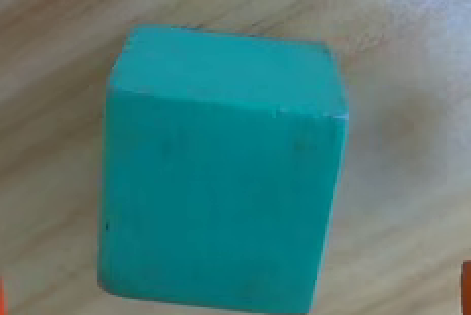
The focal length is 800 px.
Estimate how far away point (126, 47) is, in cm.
14.7
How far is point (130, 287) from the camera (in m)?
0.15
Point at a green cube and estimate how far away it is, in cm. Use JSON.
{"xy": [224, 124], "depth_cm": 13.1}
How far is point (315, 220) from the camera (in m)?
0.14
